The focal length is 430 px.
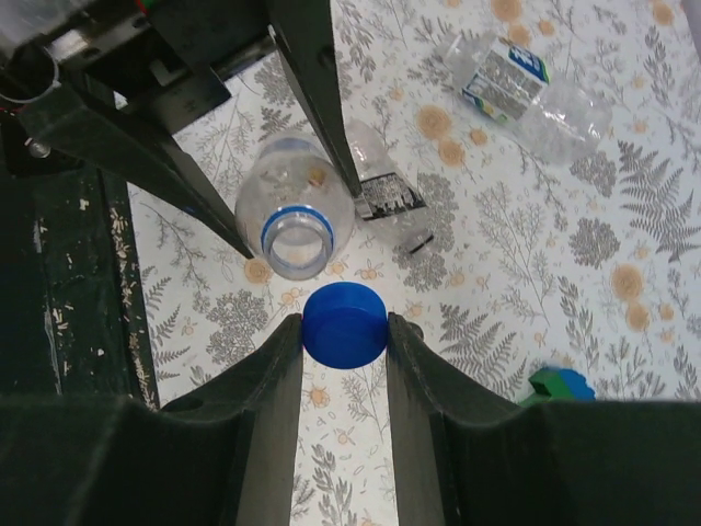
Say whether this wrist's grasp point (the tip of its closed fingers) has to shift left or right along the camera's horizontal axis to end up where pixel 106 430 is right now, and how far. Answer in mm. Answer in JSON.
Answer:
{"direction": "left", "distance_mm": 18}

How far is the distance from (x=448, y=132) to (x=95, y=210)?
387 mm

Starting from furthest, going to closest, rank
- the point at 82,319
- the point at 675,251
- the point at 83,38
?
the point at 675,251
the point at 82,319
the point at 83,38

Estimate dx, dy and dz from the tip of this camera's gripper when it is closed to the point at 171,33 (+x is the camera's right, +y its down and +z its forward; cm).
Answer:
(-6.2, -10.2, 0.1)

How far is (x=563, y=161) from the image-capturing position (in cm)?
50.0

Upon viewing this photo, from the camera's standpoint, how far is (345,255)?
1.493ft

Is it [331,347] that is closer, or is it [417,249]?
[331,347]

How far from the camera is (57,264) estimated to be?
1.384 ft

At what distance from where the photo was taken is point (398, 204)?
0.41 metres

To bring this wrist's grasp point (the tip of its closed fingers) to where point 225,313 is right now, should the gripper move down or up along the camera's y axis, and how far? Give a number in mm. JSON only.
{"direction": "down", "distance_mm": 27}

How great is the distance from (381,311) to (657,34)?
0.63 metres

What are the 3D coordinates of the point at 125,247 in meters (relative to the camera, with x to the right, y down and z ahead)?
(-0.231, -0.021, 0.439)

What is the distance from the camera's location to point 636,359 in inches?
18.88

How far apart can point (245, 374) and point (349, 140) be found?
1.350ft

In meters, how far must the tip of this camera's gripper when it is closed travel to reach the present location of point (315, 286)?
0.30

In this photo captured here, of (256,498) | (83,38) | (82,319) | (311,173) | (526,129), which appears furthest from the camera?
(526,129)

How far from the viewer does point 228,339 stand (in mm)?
430

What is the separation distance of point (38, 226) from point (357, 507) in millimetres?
423

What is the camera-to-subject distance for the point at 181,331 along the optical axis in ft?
1.40

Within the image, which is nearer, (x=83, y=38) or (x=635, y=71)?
(x=83, y=38)

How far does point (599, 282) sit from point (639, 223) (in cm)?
9.1

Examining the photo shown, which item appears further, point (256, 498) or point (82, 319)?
point (82, 319)

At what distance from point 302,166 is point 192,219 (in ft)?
0.89

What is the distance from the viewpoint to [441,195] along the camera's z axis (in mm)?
476

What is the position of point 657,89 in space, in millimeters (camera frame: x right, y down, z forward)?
(381, -222, 529)

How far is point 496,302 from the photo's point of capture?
0.47m

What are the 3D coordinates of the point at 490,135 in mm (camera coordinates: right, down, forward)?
(160, -152, 493)
